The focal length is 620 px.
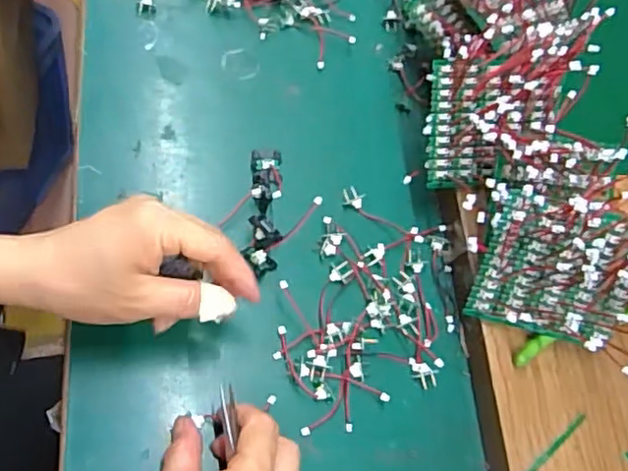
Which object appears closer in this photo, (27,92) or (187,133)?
(187,133)

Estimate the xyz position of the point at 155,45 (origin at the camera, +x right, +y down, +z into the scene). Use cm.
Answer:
(-12.1, -14.4, 46.7)

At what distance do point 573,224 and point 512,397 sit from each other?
0.11 m

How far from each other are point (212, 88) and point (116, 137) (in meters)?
0.08

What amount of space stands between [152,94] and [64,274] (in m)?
0.20

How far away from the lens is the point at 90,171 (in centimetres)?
40.9

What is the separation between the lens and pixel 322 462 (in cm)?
36.7

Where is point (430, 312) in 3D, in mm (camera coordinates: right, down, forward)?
(77, 52, 423)

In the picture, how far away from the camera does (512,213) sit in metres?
0.38

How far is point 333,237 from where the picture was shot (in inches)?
16.84

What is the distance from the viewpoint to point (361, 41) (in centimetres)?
51.5

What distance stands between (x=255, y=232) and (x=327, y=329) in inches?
3.19

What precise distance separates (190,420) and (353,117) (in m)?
0.26

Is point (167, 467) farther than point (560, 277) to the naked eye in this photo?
No

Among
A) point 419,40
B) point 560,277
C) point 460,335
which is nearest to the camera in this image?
point 560,277

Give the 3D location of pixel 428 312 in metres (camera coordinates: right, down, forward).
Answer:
(0.076, 0.052, 0.422)

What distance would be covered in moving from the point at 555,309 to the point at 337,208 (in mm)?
152

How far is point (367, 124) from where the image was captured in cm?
47.8

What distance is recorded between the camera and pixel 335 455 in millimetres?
370

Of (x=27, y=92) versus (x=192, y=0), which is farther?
(x=27, y=92)

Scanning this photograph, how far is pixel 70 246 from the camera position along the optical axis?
301 millimetres

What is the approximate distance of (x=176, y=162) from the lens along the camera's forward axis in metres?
0.43

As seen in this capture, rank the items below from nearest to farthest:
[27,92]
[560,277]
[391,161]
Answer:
[560,277]
[391,161]
[27,92]
